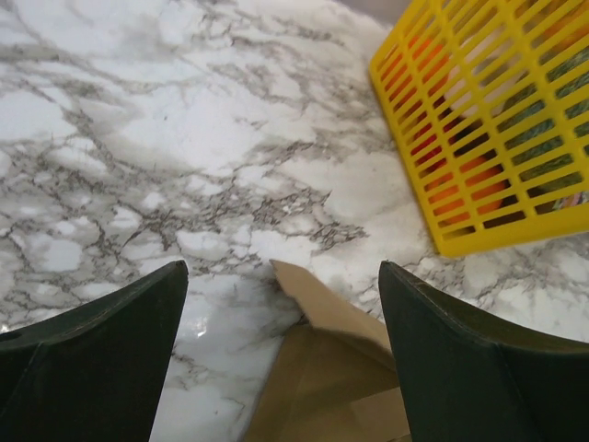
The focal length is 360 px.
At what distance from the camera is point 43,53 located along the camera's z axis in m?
0.258

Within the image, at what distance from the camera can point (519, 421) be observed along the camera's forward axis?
6.1cm

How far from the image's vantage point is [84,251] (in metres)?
0.229

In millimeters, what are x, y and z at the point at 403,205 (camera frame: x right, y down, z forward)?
(118, -22, 400)

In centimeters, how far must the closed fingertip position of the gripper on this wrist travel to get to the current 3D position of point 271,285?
14.2

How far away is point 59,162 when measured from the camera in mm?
240

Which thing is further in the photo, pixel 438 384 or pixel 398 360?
pixel 398 360

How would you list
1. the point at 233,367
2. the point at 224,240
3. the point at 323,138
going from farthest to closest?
the point at 323,138
the point at 224,240
the point at 233,367

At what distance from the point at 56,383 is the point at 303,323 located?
230 mm

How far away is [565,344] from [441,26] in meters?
0.356

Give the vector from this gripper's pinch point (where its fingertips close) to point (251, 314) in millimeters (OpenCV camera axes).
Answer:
(-28, 48, 122)

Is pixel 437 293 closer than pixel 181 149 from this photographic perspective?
Yes

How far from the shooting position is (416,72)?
14.76 inches

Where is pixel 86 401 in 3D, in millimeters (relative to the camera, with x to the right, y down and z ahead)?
(-47, 40, 80)

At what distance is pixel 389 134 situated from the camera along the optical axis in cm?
43.1

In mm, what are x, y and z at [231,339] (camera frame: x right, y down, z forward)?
(-47, 81, 257)

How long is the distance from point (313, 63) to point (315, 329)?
0.290 m

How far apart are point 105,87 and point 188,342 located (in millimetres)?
200

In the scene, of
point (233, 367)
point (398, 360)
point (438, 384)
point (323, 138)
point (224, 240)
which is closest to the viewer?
point (438, 384)

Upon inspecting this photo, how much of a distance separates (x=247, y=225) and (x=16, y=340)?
22.5cm

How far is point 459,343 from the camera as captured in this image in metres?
0.078

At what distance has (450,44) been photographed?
336mm

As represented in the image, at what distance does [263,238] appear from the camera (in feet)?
0.980

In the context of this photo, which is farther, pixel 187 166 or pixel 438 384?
pixel 187 166

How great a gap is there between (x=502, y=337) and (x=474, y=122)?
1.023 ft

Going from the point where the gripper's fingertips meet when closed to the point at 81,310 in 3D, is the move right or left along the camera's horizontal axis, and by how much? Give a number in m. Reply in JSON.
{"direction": "left", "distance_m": 0.050}

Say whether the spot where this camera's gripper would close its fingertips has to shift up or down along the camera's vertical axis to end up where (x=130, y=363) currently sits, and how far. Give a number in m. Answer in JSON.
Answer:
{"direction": "down", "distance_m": 0.020}
